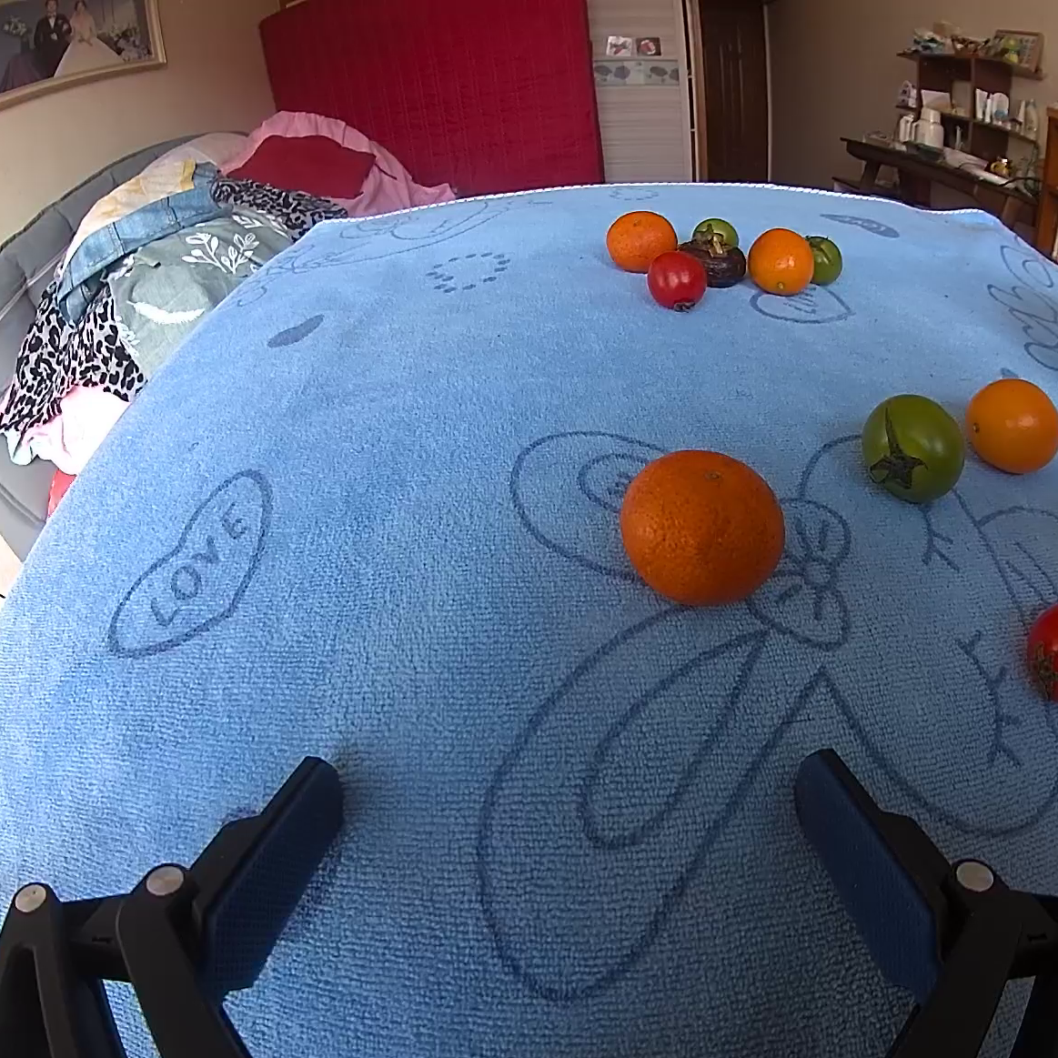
Spin the picture half a turn in its own plane. Which side of the rough mandarin at (702,529) is the green tomato at (914,448) on then, right or left? Left.
If a printed copy of the photo were rotated by 180 degrees once, where would the rough mandarin at (702,529) be, right or left? Left.
From the viewpoint of someone looking back toward the camera, is the green tomato at (914,448) on their right or left? Left.
